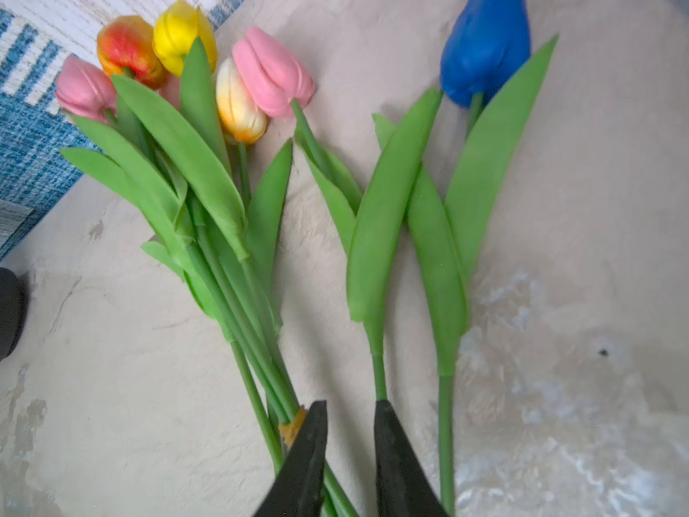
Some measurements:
Tearing strips off a print of this image starting at its top, which of the blue tulip near (x=485, y=48) or the loose flowers near (x=210, y=201) is torn away first? Answer: The blue tulip.
Picture this frame reflected across its vertical center line. On which side of the single pink tulip near (x=272, y=71), left or right, does the blue tulip near (x=485, y=48) land? Answer: Left.
From the viewpoint of someone looking out from the camera, is the blue tulip near (x=485, y=48) on their right or left? Answer: Right.
To protect a centred gripper from the loose flowers near (x=210, y=201), on which side should a bumper pad go, left or right? Answer: Left.
To push the loose flowers near (x=210, y=201) off the farther of the photo's left and right edges, which side of it do I poke, right or left? Answer: Left.
